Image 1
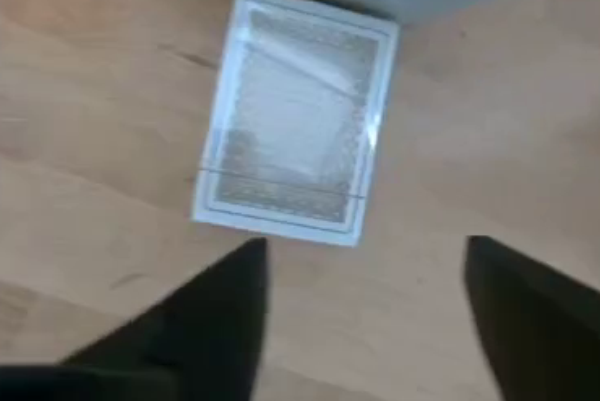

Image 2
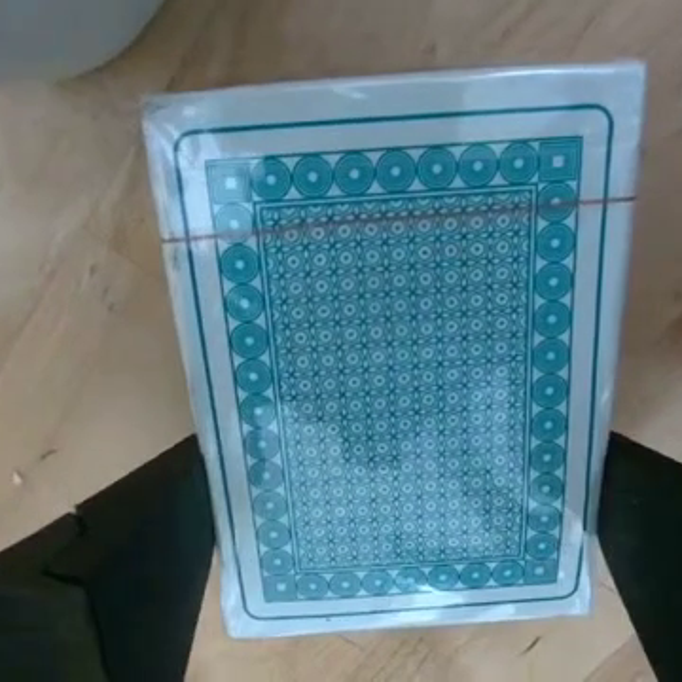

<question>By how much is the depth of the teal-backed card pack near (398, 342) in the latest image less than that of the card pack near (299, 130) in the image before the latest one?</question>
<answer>146mm</answer>
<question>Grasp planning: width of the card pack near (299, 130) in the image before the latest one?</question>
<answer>approximately 73mm</answer>
